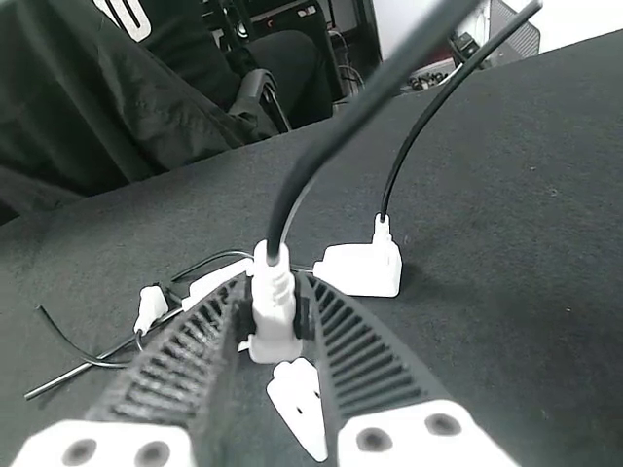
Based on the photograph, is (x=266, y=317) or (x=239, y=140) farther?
(x=239, y=140)

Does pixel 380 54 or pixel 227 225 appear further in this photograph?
pixel 380 54

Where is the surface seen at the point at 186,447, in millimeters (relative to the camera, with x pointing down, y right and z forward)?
(37, -20, 75)

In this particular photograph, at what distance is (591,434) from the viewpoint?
0.195 meters

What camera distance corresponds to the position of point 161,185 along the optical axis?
44.7 centimetres

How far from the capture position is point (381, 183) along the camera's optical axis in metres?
0.343

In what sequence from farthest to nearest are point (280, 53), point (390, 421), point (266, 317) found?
1. point (280, 53)
2. point (266, 317)
3. point (390, 421)

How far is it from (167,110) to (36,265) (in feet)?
0.654

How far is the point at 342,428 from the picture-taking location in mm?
81

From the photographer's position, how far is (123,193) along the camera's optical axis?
0.463 metres

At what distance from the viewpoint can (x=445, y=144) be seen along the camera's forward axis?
1.133ft

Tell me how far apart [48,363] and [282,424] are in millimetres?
213

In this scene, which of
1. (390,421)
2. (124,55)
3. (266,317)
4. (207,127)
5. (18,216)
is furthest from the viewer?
(18,216)

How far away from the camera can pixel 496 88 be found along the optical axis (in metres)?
0.367

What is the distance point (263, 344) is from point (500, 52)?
121.5 cm

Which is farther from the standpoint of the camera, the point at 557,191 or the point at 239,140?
the point at 239,140

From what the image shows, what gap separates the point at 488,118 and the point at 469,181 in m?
0.069

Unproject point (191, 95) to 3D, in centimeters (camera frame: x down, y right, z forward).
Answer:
(-13.3, -11.5, 44.7)

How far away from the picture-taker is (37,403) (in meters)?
0.324

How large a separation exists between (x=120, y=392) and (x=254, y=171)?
331 mm

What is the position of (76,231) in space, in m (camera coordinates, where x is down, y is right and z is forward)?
(0.004, -0.232, 0.448)

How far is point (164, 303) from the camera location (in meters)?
0.324

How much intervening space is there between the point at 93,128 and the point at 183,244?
0.515ft
